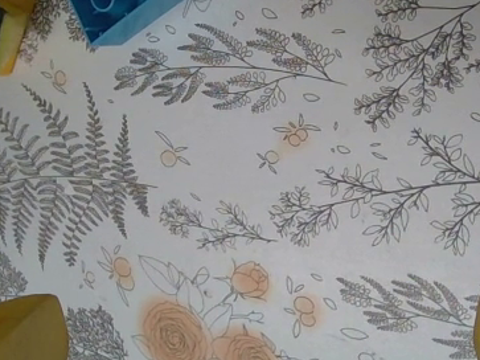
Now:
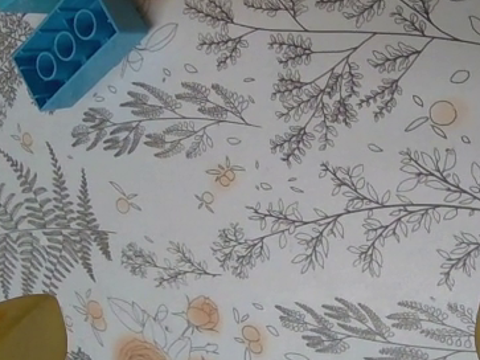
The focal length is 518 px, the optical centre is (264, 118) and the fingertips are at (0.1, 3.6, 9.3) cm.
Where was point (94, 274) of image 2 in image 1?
[126, 230]
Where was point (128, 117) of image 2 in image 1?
[186, 62]
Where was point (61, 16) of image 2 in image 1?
out of view
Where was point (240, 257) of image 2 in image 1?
[302, 223]
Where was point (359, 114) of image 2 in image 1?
[465, 79]
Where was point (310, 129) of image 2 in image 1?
[404, 91]
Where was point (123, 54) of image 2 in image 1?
out of view
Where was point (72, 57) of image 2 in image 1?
out of view
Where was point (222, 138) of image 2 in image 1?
[298, 93]
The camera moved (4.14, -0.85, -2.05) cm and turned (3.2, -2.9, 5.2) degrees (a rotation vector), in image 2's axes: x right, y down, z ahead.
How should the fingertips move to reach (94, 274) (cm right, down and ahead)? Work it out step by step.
In image 1: (126, 230)
Lens distortion: small
Without the rotation = (126, 230) rotated by (-3.2, 2.9, -5.2) degrees = (164, 270)
Parallax in x = 164 - 94 = 70 px
Pixels from centre = 164 - 264 = -100 px
Depth = (focal length · move right - pixels from centre · move ahead) / parallax = (518 · 4.14 - (-100) · (-2.05)) / 70 = (2144.52 - 205) / 70 = 1939.52 / 70 = 27.7 cm
Right of the camera = (x - centre x) · depth / focal length = (94 - 264) · 27.7 / 518 = -9.1 cm
Down from the camera = (y - centre y) · depth / focal length = (274 - 118) · 27.7 / 518 = 8.3 cm
Offset = (right, down, depth) - fingertips = (-9.1, 8.3, 27.7) - (0.1, 3.6, 9.3) = (-9.2, 4.7, 18.4) cm
Between the fingers? no
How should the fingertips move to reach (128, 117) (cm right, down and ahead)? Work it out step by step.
In image 1: (186, 62)
Lens distortion: small
Without the rotation = (186, 62) rotated by (-3.2, 2.9, -5.2) degrees = (209, 97)
Parallax in x = 209 - 128 = 81 px
Pixels from centre = 209 - 264 = -55 px
Depth = (focal length · move right - pixels from centre · move ahead) / parallax = (518 · 4.14 - (-55) · (-2.05)) / 81 = (2144.52 - 112.75) / 81 = 2031.77 / 81 = 25.1 cm
Right of the camera = (x - centre x) · depth / focal length = (128 - 264) · 25.1 / 518 = -6.6 cm
Down from the camera = (y - centre y) · depth / focal length = (117 - 118) · 25.1 / 518 = 0.0 cm
Offset = (right, down, depth) - fingertips = (-6.6, 0.0, 25.1) - (0.1, 3.6, 9.3) = (-6.7, -3.6, 15.8) cm
Between the fingers? no
